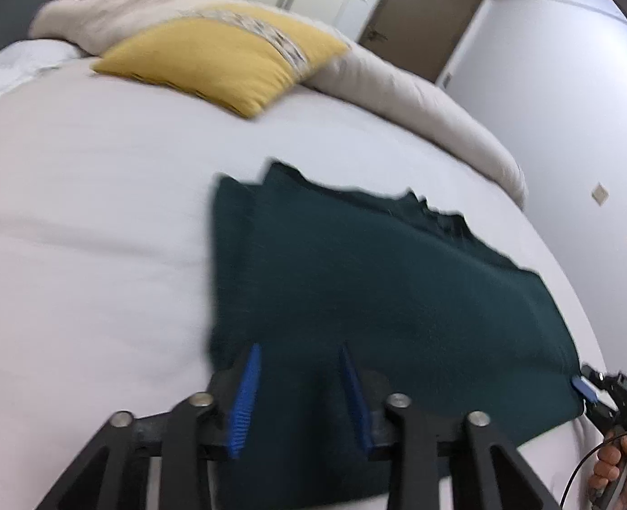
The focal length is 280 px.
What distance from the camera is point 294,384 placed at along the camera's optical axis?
0.130 meters

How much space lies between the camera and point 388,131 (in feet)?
1.901

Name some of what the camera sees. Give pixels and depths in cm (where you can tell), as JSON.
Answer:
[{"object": "door", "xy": [424, 11]}, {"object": "white bed", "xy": [71, 256], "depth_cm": 12.9}, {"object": "beige rolled duvet", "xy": [411, 97], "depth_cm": 60.9}, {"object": "yellow cushion", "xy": [225, 56], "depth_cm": 35.0}, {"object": "dark green garment", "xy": [388, 305], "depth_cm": 18.0}]

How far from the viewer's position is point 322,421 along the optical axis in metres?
0.122

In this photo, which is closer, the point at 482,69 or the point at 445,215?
the point at 445,215

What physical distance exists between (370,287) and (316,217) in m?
0.072

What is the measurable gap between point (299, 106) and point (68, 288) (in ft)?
1.599

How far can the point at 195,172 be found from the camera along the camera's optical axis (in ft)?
0.763

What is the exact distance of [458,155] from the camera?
70.9 centimetres

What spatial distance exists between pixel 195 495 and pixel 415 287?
18.7 cm

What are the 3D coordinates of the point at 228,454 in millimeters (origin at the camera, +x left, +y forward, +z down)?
(22, 57, 53)

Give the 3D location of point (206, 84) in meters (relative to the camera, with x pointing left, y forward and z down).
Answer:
(0.161, 0.349, -0.270)

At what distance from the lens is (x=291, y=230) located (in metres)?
0.200

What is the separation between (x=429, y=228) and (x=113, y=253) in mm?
319

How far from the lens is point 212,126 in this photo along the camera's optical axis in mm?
308

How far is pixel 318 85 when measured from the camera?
1.926ft

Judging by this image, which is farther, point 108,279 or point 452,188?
point 452,188

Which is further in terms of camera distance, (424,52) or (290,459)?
(424,52)
